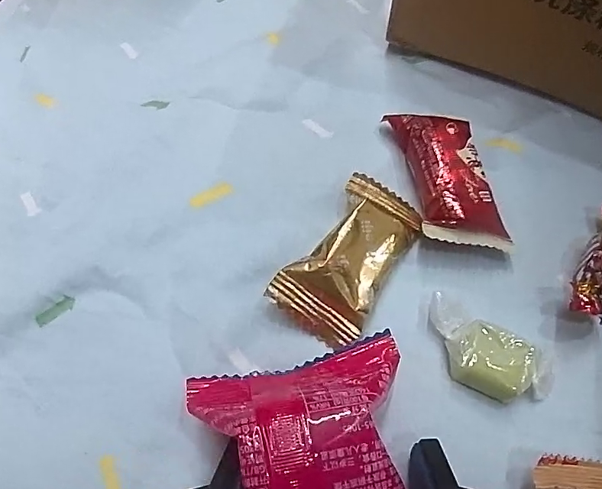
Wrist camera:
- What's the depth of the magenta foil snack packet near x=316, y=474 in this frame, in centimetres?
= 8.7
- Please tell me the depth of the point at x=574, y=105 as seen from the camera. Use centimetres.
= 18.9
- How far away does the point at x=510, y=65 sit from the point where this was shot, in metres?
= 0.186
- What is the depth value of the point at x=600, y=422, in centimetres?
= 12.0
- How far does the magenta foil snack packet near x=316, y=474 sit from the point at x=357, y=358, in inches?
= 1.4
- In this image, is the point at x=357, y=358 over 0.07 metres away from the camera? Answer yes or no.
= yes
